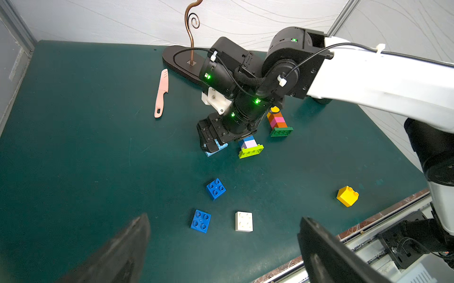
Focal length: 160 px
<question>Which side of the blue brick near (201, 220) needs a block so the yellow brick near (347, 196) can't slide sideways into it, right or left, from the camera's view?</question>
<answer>right</answer>
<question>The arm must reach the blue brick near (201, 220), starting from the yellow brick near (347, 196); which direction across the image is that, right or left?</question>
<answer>left</answer>
